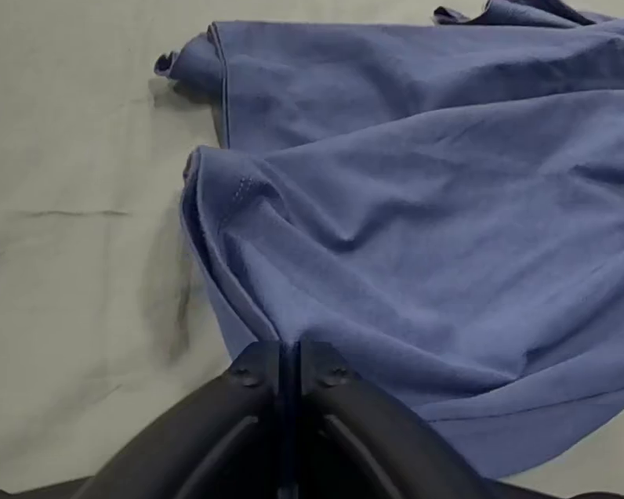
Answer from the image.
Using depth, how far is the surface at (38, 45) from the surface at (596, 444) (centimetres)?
About 39.1 centimeters.
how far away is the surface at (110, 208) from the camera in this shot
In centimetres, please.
About 19.1 centimeters.
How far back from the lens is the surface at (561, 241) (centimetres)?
About 19.6 centimeters.
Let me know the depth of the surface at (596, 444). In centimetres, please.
About 16.9 centimeters.
